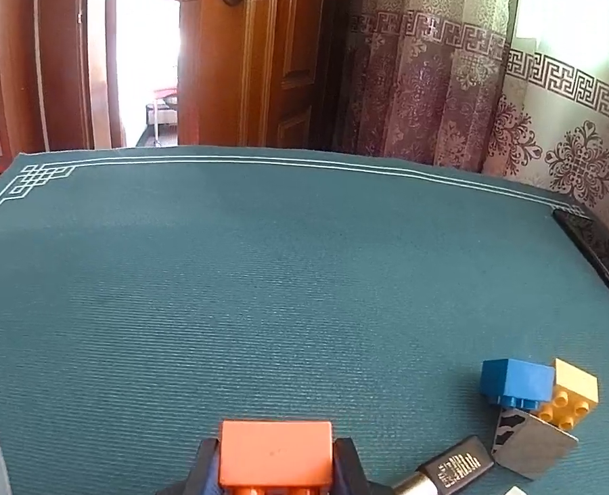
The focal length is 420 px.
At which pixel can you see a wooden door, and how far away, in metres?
(250, 18), 0.582 metres

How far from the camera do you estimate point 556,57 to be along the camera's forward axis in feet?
1.476

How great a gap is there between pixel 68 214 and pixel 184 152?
0.164 meters

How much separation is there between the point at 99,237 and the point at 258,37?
49.0 centimetres

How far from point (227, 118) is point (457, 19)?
1.309ft

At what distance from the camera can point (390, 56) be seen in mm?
672

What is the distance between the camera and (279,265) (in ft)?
0.920

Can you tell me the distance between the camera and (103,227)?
0.301m

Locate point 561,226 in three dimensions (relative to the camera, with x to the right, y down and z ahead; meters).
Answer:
(0.308, -0.043, 0.433)

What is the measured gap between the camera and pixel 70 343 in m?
0.200

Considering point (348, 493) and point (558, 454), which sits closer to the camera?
point (348, 493)

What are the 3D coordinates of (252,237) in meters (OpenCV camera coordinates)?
(-0.038, -0.008, 0.307)

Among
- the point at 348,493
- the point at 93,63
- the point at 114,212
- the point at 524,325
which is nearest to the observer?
the point at 348,493

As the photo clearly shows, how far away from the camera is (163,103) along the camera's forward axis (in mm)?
2733

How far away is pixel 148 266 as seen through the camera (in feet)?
0.869

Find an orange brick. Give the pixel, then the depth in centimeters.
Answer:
(275, 458), 9.9 centimeters

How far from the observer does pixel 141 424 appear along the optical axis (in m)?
0.166

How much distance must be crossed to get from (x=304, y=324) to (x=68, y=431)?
14.0 cm

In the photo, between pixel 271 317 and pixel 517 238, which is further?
pixel 517 238
